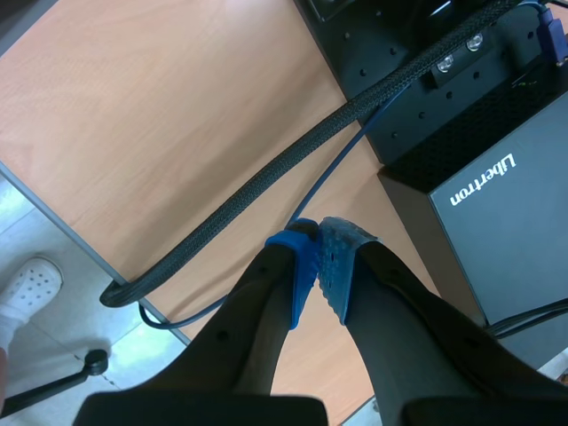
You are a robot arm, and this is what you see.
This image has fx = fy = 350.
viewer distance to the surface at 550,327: 13.2 inches
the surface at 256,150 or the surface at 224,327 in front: The surface at 224,327
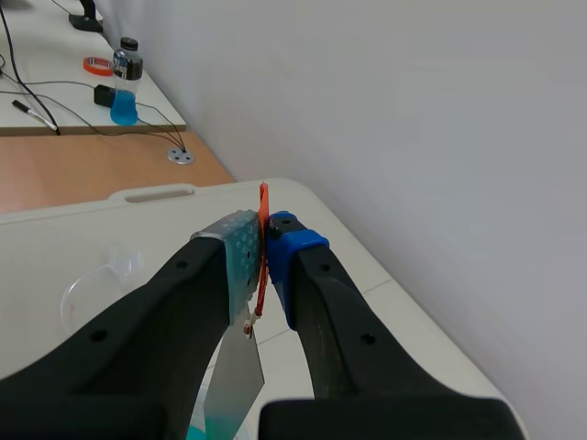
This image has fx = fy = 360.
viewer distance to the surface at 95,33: 53.0 inches
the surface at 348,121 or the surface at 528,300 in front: The surface at 528,300
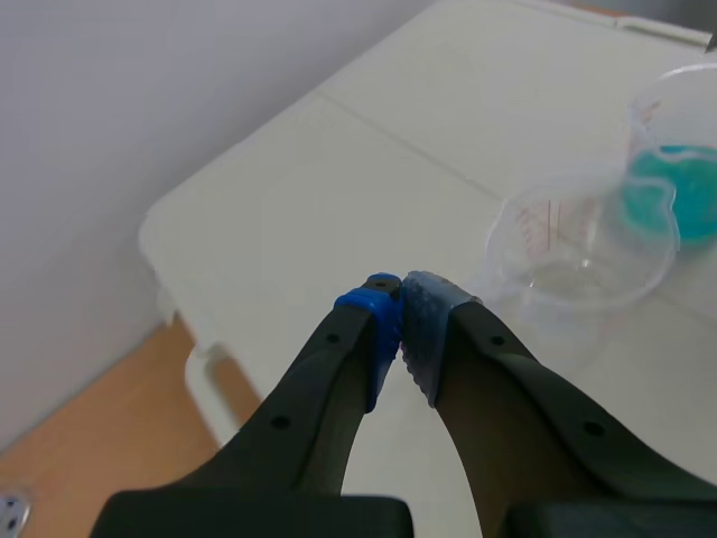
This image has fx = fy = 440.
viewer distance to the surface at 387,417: 11.9 inches
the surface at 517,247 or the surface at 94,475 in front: The surface at 517,247
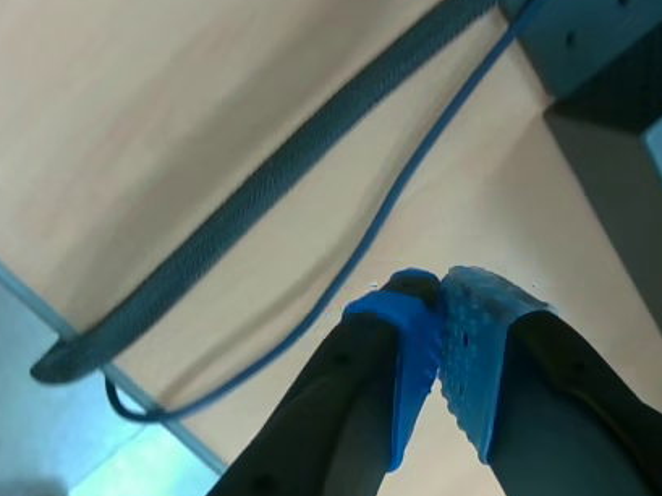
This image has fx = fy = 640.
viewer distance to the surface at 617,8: 11.3 inches
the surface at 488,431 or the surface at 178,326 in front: The surface at 488,431
